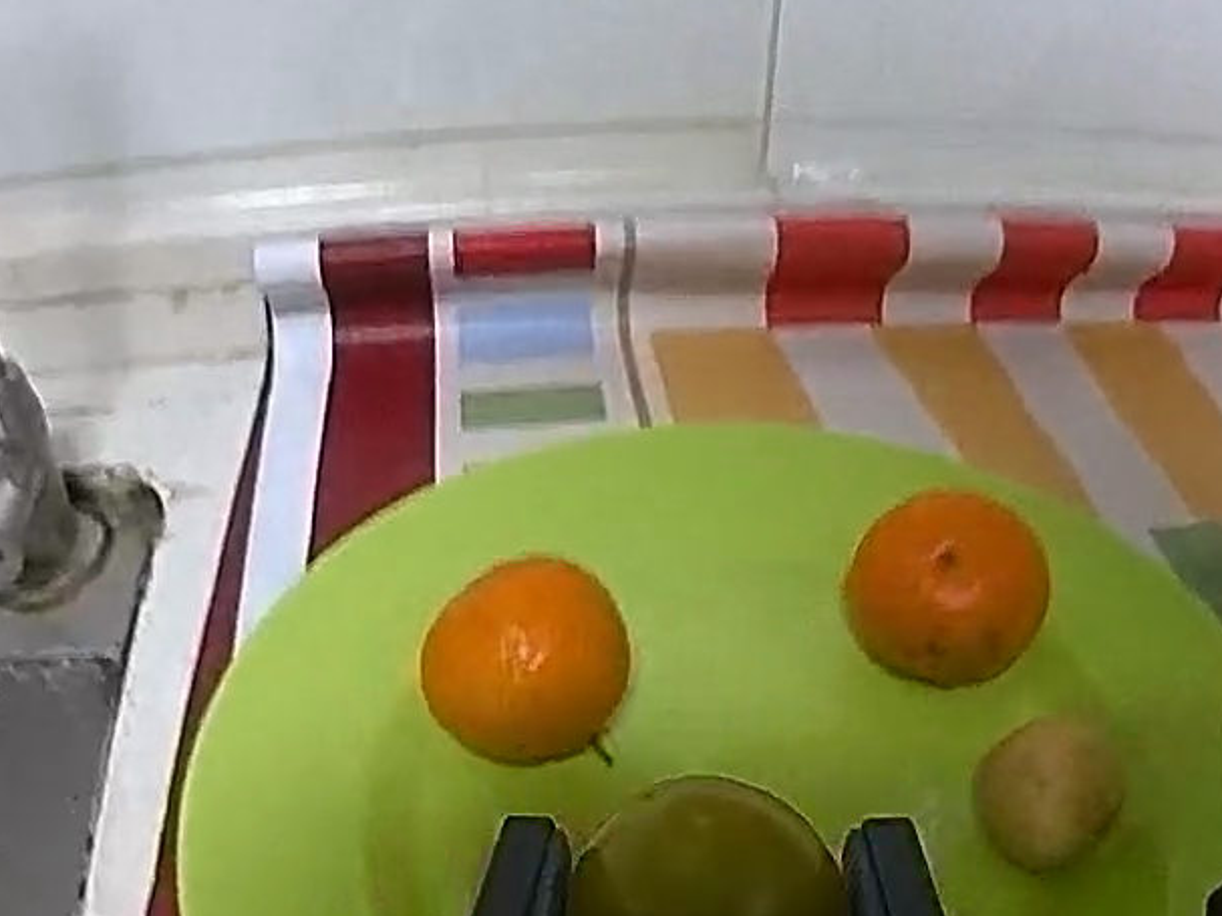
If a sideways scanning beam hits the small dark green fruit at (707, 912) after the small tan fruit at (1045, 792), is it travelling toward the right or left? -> left
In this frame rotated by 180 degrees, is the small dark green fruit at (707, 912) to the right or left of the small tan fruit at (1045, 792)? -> right
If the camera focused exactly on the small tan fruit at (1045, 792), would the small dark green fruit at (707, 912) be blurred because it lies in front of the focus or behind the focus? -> in front of the focus
